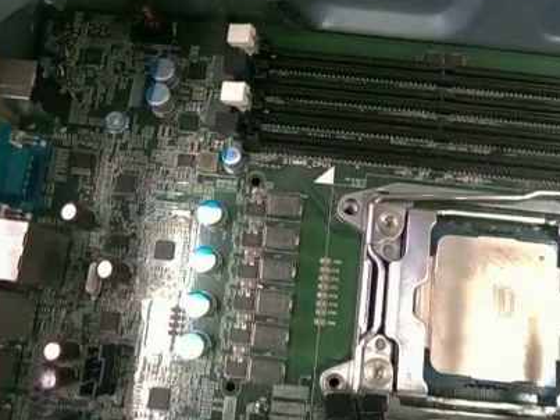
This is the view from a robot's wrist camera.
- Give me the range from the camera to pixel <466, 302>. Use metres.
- Around 0.167 metres.
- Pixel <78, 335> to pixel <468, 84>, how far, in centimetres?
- Around 15.2 centimetres, point to point.
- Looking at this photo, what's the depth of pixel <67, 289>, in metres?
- It's about 0.181 metres away.
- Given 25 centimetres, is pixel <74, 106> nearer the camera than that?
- yes
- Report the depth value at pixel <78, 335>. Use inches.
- I'd estimate 7.0 inches.
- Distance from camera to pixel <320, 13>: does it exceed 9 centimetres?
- yes
